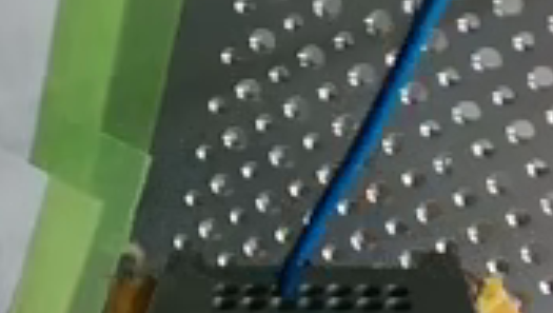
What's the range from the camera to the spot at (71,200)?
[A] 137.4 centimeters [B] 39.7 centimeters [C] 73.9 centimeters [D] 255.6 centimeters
B
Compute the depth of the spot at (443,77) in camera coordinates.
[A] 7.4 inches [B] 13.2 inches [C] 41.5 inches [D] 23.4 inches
B
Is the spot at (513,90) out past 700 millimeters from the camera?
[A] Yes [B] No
B
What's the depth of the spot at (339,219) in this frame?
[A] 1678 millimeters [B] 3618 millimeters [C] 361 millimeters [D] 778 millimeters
C
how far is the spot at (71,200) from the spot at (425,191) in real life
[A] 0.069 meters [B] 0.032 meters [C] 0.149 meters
C
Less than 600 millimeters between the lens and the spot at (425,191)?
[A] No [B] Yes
B
